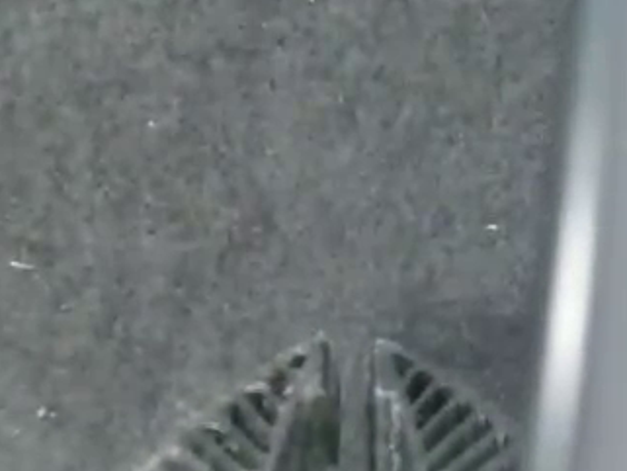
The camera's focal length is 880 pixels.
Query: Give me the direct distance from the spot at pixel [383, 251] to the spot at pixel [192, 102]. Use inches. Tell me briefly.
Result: They're about 1.5 inches apart.
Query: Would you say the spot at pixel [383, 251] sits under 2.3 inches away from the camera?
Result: No.
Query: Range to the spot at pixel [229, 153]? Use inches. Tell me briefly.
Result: I'd estimate 5.4 inches.
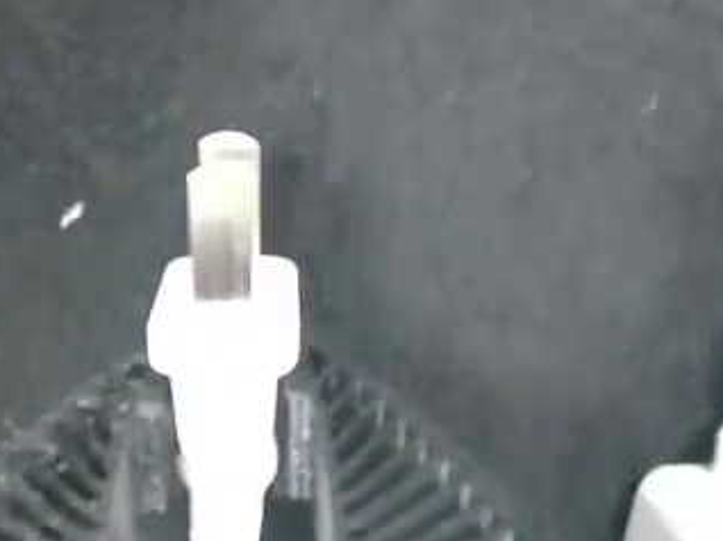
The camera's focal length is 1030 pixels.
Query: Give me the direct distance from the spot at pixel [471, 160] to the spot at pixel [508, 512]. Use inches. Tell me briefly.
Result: They're about 1.8 inches apart.
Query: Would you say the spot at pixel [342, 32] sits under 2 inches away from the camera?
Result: No.
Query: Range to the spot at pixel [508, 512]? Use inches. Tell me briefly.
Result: I'd estimate 3.9 inches.
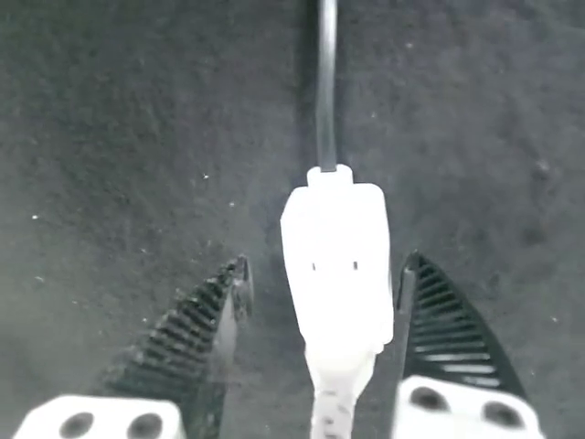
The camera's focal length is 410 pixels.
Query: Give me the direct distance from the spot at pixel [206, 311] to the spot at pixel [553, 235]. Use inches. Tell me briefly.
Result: They're about 4.3 inches apart.
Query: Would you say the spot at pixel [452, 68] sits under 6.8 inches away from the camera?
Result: Yes.
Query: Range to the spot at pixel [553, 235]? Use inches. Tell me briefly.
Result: I'd estimate 5.1 inches.
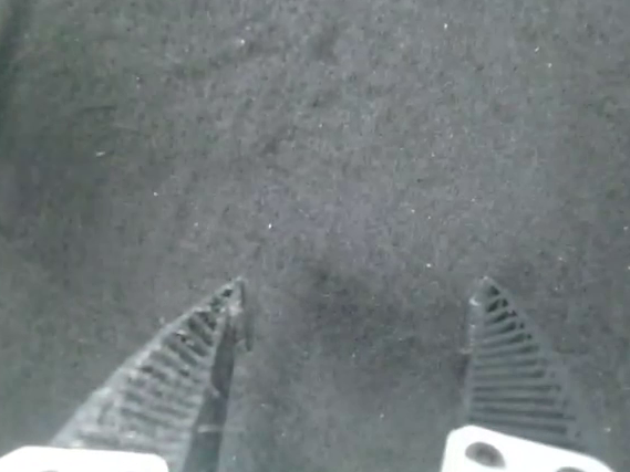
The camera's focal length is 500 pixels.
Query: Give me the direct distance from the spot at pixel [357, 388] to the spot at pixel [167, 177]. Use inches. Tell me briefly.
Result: They're about 3.2 inches apart.
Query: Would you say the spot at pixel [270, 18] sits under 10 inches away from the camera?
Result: Yes.
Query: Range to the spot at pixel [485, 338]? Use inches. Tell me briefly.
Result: I'd estimate 4.2 inches.
